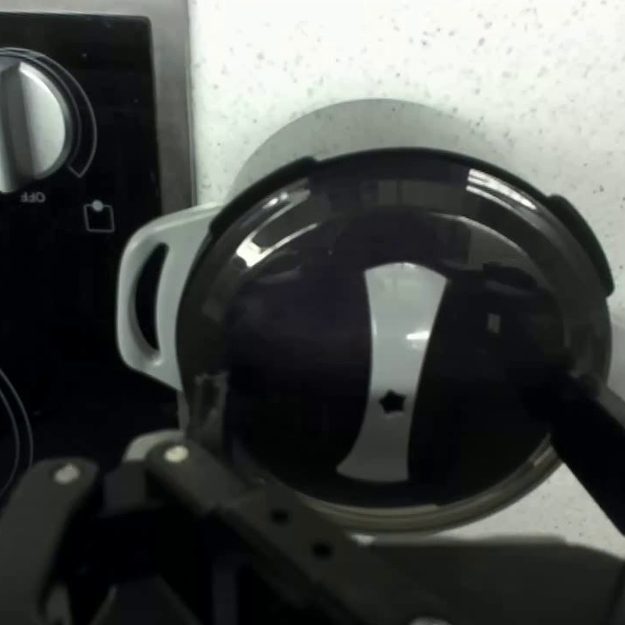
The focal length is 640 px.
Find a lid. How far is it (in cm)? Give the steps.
Pixel: (395, 287)
Opposite edges: (214, 234), (520, 399)
Size in pixels = sqrt((520 - 214)^2 + (399 - 234)^2) = 348 px
True size ≈ 8.5 cm
Depth = focal length * true size / size in pixels = 640 * 8.5 / 348 = 15.6 cm
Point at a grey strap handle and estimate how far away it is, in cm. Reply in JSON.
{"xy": [175, 233], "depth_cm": 16.6}
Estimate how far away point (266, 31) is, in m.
0.207
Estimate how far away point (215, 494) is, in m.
0.105
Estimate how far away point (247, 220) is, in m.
0.148
